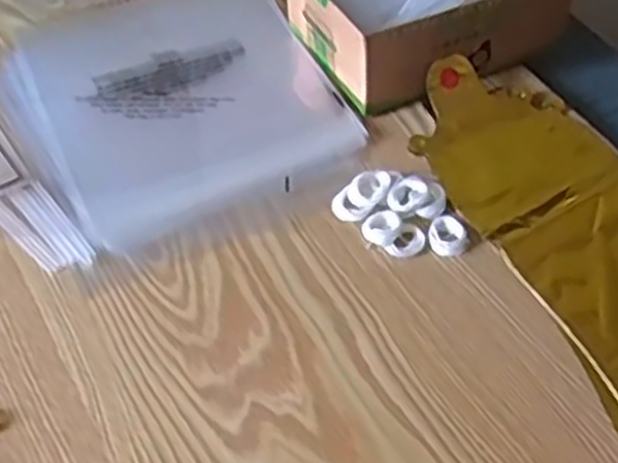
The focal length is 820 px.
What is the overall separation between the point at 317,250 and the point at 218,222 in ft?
0.23

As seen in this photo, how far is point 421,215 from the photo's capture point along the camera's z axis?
547 millimetres

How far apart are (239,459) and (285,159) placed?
0.23 metres

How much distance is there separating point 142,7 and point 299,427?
0.42 metres

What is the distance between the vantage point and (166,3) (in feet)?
2.35

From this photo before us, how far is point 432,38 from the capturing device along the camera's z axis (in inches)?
23.08

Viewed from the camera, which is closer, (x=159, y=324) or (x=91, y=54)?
(x=159, y=324)

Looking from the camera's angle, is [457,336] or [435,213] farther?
[435,213]

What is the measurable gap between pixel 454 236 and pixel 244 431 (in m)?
0.19

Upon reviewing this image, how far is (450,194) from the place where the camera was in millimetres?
567

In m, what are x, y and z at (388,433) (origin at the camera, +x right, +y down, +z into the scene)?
(0.044, 0.113, 0.450)

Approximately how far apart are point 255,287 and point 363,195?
3.84 inches

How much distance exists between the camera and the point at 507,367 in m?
0.47

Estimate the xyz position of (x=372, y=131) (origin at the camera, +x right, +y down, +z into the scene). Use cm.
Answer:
(4.7, -7.3, 60.6)

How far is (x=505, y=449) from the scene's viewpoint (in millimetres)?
441

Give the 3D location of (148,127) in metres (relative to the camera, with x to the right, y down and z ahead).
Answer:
(-0.116, -0.075, 0.615)

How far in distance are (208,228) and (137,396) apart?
129 millimetres

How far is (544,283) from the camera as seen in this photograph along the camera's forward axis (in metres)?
0.52

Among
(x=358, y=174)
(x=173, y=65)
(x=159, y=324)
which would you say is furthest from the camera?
(x=173, y=65)

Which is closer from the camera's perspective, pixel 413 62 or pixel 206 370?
pixel 206 370

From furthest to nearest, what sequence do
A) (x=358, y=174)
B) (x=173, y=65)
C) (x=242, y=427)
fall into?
(x=173, y=65)
(x=358, y=174)
(x=242, y=427)

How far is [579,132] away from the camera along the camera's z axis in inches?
23.61

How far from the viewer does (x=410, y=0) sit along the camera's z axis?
59.9 centimetres
